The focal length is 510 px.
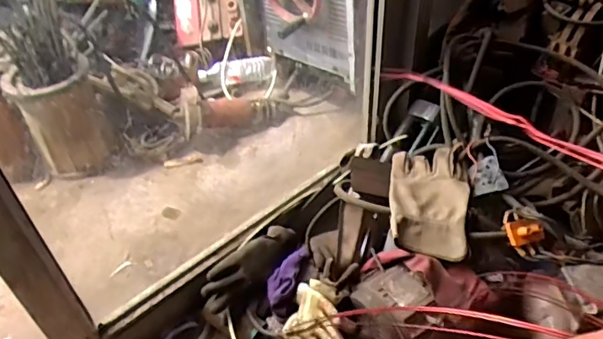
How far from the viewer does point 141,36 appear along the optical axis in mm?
1509

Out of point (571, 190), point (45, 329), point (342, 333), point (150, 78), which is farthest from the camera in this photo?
point (150, 78)

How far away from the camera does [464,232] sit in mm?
806

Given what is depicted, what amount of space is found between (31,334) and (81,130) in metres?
0.47

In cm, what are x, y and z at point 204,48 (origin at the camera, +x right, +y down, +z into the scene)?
(-28.4, -35.2, 149.2)

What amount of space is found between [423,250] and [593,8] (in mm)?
618

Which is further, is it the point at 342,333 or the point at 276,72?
the point at 276,72

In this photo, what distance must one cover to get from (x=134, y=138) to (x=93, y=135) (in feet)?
0.32

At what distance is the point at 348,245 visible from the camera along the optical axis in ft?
2.81

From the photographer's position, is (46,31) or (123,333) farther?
(46,31)

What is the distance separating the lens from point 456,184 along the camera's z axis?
844 mm

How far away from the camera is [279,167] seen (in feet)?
4.00

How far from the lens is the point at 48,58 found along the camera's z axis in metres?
1.09

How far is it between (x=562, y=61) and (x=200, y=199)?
33.18 inches

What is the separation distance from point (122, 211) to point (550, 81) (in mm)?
948

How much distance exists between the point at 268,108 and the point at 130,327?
69.3cm

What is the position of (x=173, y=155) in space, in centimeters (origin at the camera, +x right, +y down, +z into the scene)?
(-31.6, -3.4, 126.8)

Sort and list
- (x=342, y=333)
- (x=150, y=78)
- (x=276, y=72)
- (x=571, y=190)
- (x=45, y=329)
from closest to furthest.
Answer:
(x=45, y=329)
(x=342, y=333)
(x=571, y=190)
(x=150, y=78)
(x=276, y=72)

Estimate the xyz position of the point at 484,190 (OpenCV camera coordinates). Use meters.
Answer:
(0.317, 0.036, 0.884)

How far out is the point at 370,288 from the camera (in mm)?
813

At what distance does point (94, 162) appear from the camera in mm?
1238

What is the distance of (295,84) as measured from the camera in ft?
4.72

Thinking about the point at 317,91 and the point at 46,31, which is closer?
the point at 46,31
